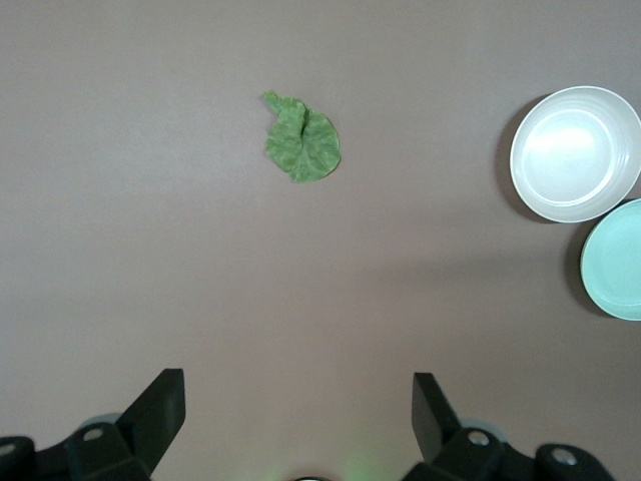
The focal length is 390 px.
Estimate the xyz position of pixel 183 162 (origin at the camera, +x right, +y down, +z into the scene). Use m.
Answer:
(-0.219, -0.129, 0.607)

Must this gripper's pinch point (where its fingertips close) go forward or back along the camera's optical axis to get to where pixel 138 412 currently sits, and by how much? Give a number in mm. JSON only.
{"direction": "back", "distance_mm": 46}

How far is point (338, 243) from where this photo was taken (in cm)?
62.6

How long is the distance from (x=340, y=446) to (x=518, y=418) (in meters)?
0.32

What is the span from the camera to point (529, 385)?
66.5 centimetres

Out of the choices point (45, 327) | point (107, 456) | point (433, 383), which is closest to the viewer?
point (107, 456)

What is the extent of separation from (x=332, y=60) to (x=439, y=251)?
1.106 feet

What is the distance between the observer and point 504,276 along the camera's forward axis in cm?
63.1

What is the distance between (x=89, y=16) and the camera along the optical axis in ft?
1.87

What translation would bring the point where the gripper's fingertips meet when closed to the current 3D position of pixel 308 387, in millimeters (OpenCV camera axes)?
(-15, 185, 508)

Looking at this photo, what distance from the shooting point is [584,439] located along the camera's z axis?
0.68 meters

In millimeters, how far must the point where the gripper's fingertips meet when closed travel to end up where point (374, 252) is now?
475

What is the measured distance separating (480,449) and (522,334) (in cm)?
63.0

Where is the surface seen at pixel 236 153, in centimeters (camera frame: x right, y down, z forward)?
(-13.5, -14.2, 60.3)

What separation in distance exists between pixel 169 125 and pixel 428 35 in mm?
412

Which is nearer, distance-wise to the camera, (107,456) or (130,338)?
(107,456)

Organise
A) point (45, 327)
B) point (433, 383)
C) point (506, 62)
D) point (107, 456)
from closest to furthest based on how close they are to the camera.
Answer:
point (107, 456), point (433, 383), point (506, 62), point (45, 327)

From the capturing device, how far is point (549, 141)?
0.58 metres

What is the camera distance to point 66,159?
0.61 meters

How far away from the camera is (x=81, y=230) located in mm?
628

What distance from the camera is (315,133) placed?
59.0 centimetres

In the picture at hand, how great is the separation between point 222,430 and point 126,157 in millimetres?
493

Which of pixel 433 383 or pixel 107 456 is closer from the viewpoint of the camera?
pixel 107 456

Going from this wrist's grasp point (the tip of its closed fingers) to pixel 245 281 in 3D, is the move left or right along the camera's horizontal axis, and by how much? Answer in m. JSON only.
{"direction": "left", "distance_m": 0.118}

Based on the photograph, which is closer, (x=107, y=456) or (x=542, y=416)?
(x=107, y=456)

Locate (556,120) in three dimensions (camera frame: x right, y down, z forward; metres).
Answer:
(0.350, -0.187, 0.579)

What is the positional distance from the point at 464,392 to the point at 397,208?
342 mm
